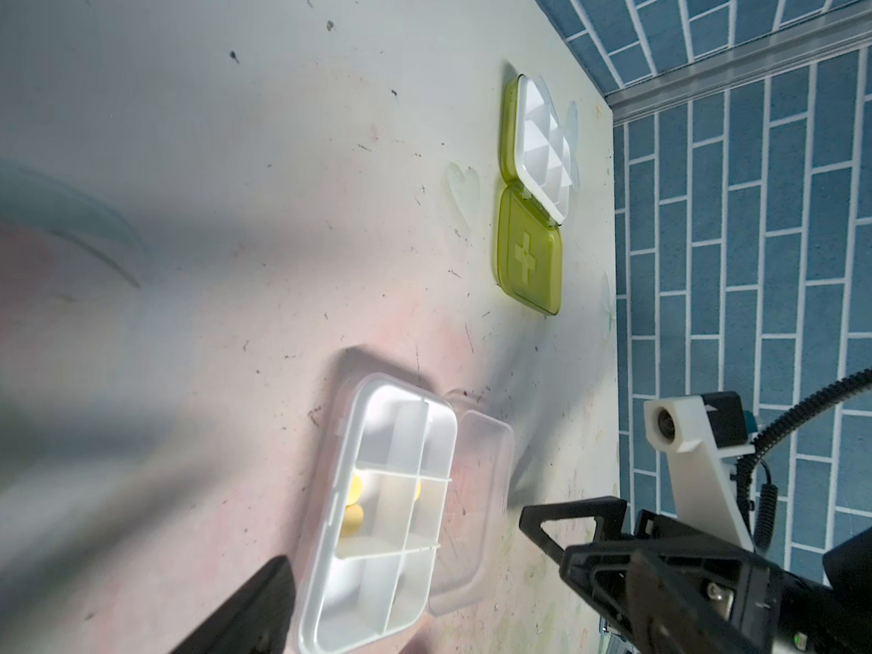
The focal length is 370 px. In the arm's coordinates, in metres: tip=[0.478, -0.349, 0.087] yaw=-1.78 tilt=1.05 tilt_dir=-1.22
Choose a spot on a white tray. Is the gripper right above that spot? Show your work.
White tray: pixel (365, 584)
Where the gripper would land: (304, 501)
Gap right in the image ~ 0.028 m
Gap up in the image ~ -0.042 m
Image right, in the arm's axes = (cos(yaw), sin(yaw)) = (cos(-1.78), sin(-1.78)) = (-0.208, -0.978)
Image up, in the arm's axes = (-sin(yaw), cos(yaw)) = (0.978, -0.208)
Move = gap right * image right + gap up * image up = 0.028 * (-0.208, -0.978) + (-0.042) * (0.978, -0.208) = (-0.047, -0.019) m
Goal = tip + move = (0.478, -0.349) + (-0.047, -0.019) = (0.431, -0.368) m
Length of the move = sqrt((-0.047)**2 + (-0.019)**2) = 0.051 m
Lined up (within 0.02 m)? 0.051 >= 0.02, so no
